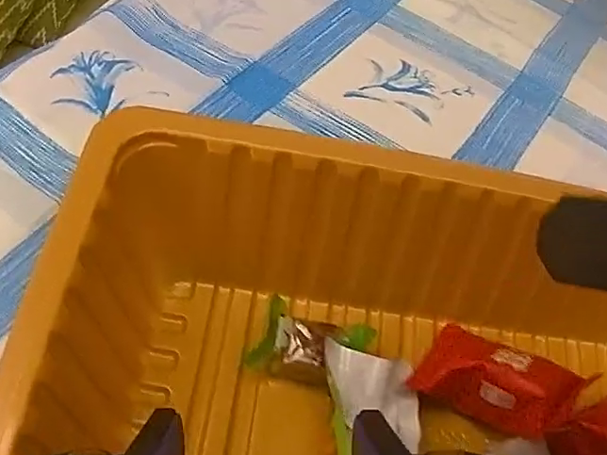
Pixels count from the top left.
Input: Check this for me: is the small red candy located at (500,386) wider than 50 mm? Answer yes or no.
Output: No.
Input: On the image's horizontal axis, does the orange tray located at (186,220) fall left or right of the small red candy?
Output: left
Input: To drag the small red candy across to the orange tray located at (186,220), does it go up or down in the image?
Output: up
